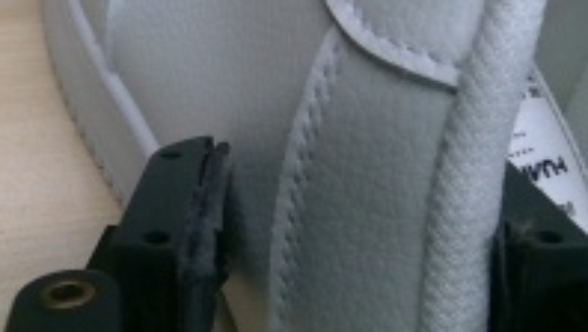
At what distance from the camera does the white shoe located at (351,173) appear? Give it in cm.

around 8 cm

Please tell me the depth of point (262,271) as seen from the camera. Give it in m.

around 0.09 m

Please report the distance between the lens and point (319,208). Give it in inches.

around 3 in

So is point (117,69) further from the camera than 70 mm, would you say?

yes

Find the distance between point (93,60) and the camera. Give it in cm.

around 13 cm

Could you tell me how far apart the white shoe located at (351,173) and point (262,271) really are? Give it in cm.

around 2 cm

